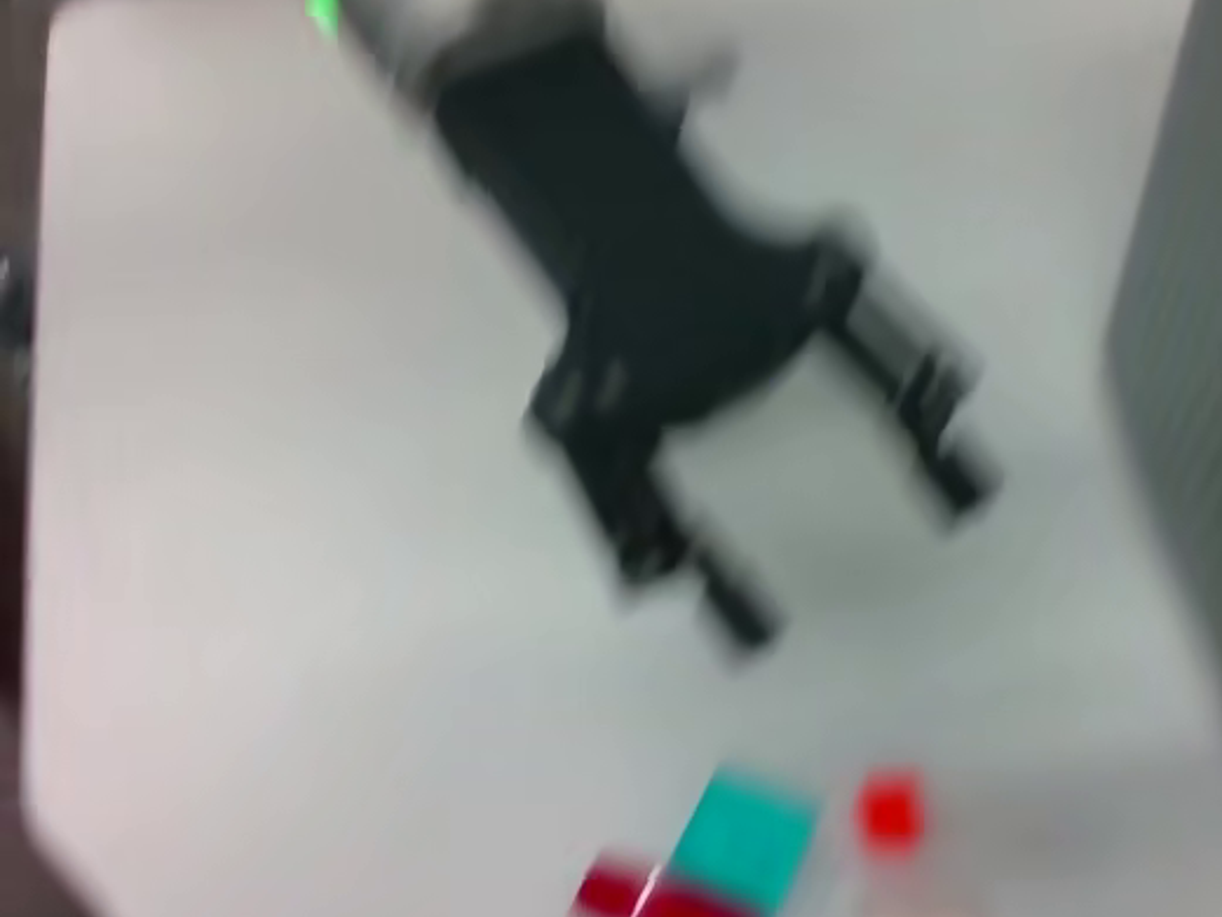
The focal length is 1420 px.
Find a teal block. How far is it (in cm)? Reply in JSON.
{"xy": [747, 836], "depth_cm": 38.4}
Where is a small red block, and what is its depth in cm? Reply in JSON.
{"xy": [894, 822], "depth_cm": 39.4}
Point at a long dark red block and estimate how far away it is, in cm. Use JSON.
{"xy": [639, 899], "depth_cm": 37.4}
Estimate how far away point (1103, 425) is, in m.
0.480
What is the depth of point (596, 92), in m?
0.347
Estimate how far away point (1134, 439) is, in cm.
43.4
